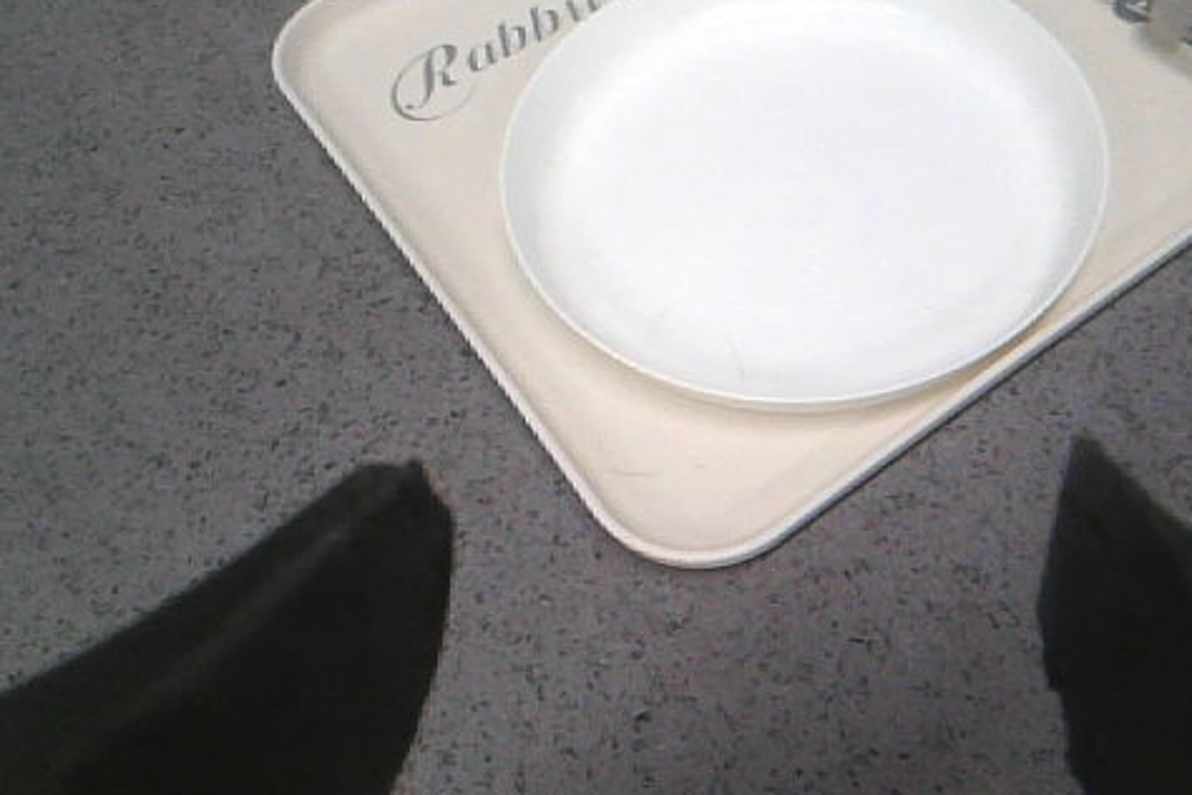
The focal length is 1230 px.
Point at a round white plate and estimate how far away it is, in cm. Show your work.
Pixel: (803, 179)
Edges: (501, 178), (1105, 178)
Apparent size = 1105 − 501 = 604 px
Actual size ≈ 18.2 cm
Distance = focal length × actual size / apparent size = 1230 × 18.2 / 604 = 37.1 cm
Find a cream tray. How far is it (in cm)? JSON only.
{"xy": [406, 66], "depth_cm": 43.5}
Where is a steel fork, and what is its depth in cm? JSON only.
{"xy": [1178, 13], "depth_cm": 42.2}
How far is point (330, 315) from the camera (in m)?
0.375
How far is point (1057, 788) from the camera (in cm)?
28.2
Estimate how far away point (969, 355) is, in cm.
33.5
